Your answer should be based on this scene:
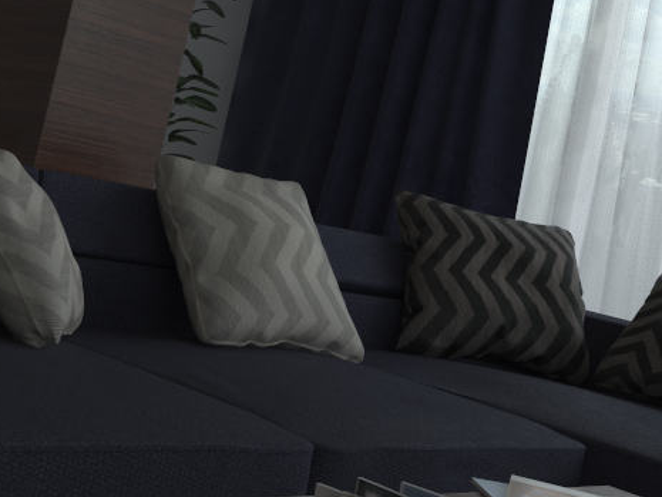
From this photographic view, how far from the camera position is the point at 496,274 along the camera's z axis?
3478 millimetres

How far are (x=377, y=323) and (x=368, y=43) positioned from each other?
76.1 inches

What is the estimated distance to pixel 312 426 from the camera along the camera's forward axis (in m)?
2.12

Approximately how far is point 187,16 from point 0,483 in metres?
2.67

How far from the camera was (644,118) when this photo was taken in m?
4.30

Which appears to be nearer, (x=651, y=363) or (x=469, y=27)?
(x=651, y=363)

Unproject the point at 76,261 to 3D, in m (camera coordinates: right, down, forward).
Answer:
(-0.49, 0.02, 2.45)

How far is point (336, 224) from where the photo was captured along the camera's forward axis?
5124 mm

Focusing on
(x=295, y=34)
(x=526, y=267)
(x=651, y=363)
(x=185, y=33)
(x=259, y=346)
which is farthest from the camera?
(x=295, y=34)

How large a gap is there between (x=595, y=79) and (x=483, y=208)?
630 mm

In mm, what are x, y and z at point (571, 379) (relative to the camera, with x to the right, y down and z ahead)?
(668, 360, 3523)

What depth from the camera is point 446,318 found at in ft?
11.1

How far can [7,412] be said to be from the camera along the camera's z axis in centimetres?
167

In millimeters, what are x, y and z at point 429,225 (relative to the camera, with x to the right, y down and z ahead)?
(275, -65, 3520)

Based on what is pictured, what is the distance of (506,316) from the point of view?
3420 mm

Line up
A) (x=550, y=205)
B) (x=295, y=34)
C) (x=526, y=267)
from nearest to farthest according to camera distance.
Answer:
(x=526, y=267), (x=550, y=205), (x=295, y=34)

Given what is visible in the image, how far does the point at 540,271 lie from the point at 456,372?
21.4 inches

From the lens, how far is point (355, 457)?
2.06 metres

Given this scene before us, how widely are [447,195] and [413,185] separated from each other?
0.49ft

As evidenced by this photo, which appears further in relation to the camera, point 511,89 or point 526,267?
point 511,89

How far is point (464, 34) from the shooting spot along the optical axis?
4.76m

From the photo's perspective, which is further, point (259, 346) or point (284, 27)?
point (284, 27)

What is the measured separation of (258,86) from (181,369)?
3.28 meters
